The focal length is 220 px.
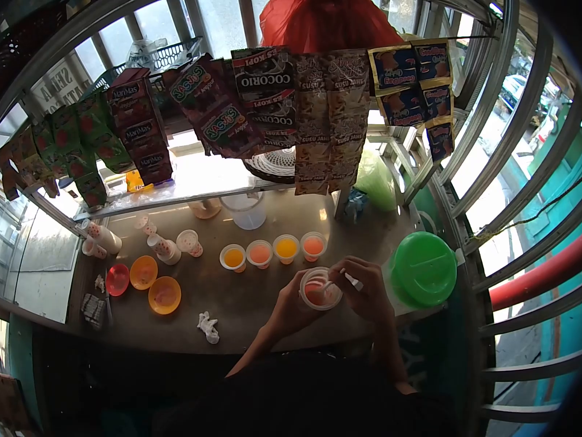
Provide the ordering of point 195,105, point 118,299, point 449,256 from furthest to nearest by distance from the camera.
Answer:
point 118,299 > point 449,256 > point 195,105

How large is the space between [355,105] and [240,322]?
1.912 feet

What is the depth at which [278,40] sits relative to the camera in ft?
0.964

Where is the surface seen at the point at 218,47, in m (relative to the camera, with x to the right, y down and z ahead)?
(-0.163, -0.423, 0.409)

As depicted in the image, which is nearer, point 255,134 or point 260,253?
point 255,134

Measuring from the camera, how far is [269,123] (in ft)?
1.028

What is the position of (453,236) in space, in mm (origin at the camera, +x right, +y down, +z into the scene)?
(551, 56, 606)

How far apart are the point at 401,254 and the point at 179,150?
2.325 feet

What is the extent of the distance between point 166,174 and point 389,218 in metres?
0.703

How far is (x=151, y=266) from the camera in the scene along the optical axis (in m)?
0.624

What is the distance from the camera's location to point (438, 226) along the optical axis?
705mm

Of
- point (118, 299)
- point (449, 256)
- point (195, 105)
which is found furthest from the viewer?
point (118, 299)

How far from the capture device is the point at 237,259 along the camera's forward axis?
22.97 inches

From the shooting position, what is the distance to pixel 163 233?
72.2 cm

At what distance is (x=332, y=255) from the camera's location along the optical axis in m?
0.668

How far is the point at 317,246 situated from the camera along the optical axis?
23.94 inches

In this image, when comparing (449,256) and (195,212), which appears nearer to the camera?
(449,256)

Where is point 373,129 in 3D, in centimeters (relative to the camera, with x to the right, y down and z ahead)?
(31.5, -33.1, 75.0)

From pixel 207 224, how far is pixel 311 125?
20.20 inches

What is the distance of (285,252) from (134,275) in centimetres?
52.0

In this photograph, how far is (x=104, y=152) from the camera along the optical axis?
0.986 ft

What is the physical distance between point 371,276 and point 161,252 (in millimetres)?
578

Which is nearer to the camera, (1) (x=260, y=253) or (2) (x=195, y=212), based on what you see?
(1) (x=260, y=253)
